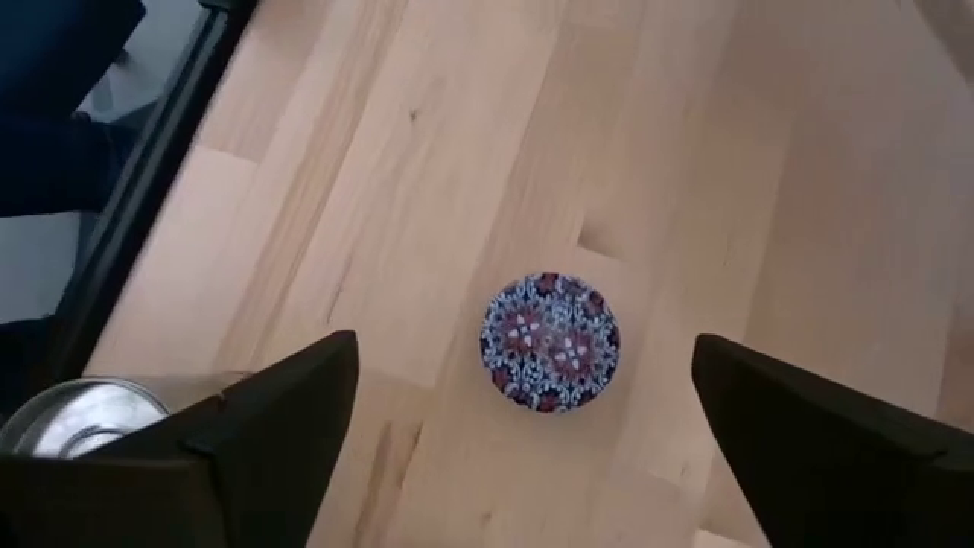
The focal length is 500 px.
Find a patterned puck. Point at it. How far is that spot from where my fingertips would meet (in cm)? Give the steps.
Where the fingertips would meet: at (533, 356), depth ≈ 10.9 cm
Patterned puck: at (548, 343), depth ≈ 21.6 cm
Forward = object depth − fingertip depth = 21.6 − 10.9 = 10.7 cm
Right of the fingertips ≈ 1.7 cm
Down from the fingertips ≈ 1.3 cm
Distance = √(forward² + right² + down²) = √(10.7² + 1.7² + 1.3²) = 10.9 cm
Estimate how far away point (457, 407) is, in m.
0.254
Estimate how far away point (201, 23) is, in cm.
30.6
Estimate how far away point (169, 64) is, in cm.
30.8
